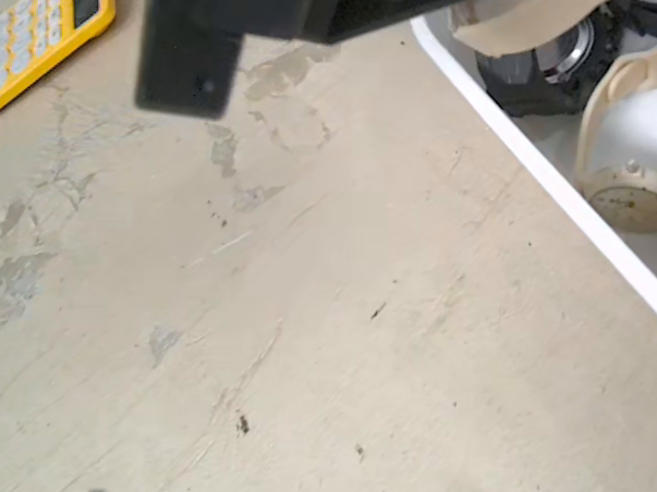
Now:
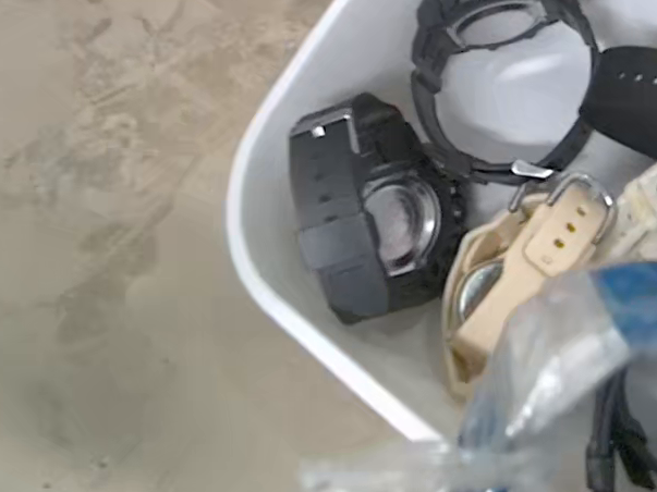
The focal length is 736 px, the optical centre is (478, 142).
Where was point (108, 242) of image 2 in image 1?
hidden
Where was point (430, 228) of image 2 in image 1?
[580, 53]
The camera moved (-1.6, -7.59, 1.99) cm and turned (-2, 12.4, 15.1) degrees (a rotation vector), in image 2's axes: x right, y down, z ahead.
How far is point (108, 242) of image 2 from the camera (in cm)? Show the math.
In image 1: hidden, so can't triangulate
Estimated depth ≈ 35.0 cm
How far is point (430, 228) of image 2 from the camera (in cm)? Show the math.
In image 1: (580, 53)
Lens distortion: small, but non-square pixels can throw off triangulation
Estimated depth ≈ 27.6 cm
